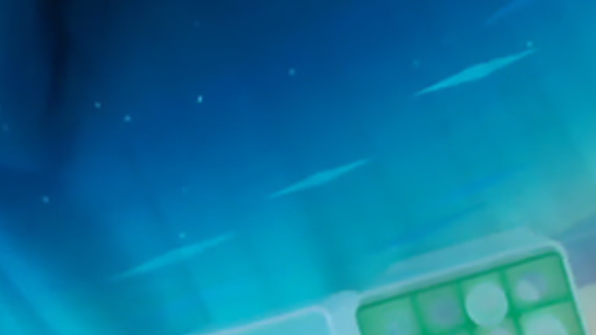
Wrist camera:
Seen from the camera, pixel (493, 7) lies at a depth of 0.495m.
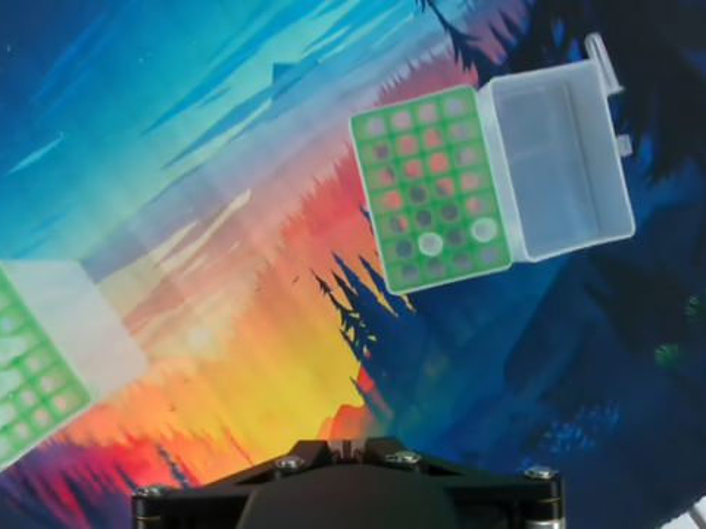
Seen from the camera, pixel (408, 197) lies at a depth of 0.448m.
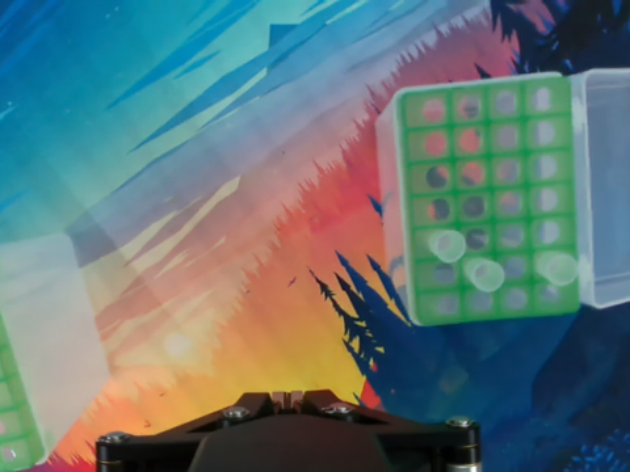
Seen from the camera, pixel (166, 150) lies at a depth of 0.437m.
